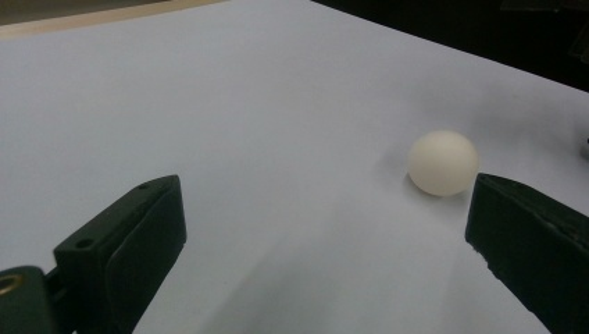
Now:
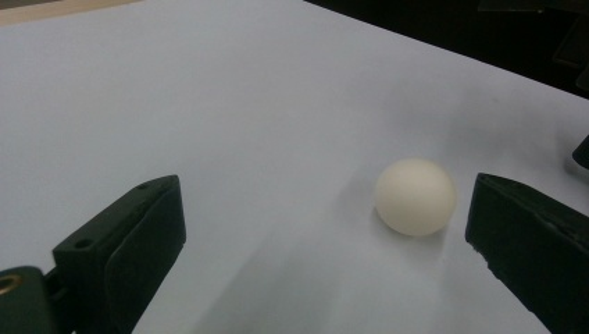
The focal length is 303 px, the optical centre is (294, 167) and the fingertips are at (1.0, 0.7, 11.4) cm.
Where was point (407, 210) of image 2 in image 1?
[437, 172]
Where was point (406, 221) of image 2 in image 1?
[436, 182]
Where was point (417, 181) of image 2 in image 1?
[446, 148]
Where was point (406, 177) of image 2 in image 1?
[436, 146]
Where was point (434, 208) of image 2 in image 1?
[460, 172]
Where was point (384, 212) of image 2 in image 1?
[416, 177]
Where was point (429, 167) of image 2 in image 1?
[457, 138]
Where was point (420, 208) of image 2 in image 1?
[448, 169]
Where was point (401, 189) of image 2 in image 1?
[432, 154]
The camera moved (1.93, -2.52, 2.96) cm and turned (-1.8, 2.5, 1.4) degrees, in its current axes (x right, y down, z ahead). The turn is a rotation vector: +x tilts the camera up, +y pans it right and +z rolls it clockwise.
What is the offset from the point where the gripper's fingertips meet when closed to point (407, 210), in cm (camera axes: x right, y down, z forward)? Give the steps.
Match in image 1: (437, 172)
Lens distortion: small
Without the rotation = (437, 172) rotated by (1.8, -2.5, -1.4) degrees = (421, 159)
Parallax in y = 159 - 210 = -51 px
Pixels from centre = 159 - 167 = -8 px
Depth = (focal length * move down - pixels from centre * move ahead) / parallax = (303 * (-2.52) - (-8) * 2.96) / (-51) = (-763.56 - (-23.68)) / (-51) = -739.88 / (-51) = 14.5 cm
Right of the camera = (x - centre x) * depth / focal length = (407 - 294) * 14.5 / 303 = 5.4 cm
Down from the camera = (y - centre y) * depth / focal length = (210 - 167) * 14.5 / 303 = 2.1 cm
Offset = (right, down, depth) - fingertips = (5.4, 2.1, 14.5) - (1.0, 0.7, 11.4) = (4.4, 1.4, 3.1) cm
Between the fingers? no
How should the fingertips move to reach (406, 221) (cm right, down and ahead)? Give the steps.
Match in image 1: (436, 182)
Lens distortion: small
Without the rotation = (436, 182) rotated by (1.8, -2.5, -1.4) degrees = (420, 169)
Parallax in y = 169 - 221 = -52 px
Pixels from centre = 169 - 167 = 2 px
Depth = (focal length * move down - pixels from centre * move ahead) / parallax = (303 * (-2.52) - 2 * 2.96) / (-52) = (-763.56 - 5.92) / (-52) = -769.48 / (-52) = 14.8 cm
Right of the camera = (x - centre x) * depth / focal length = (406 - 294) * 14.8 / 303 = 5.5 cm
Down from the camera = (y - centre y) * depth / focal length = (221 - 167) * 14.8 / 303 = 2.6 cm
Offset = (right, down, depth) - fingertips = (5.5, 2.6, 14.8) - (1.0, 0.7, 11.4) = (4.5, 1.9, 3.4) cm
Between the fingers? no
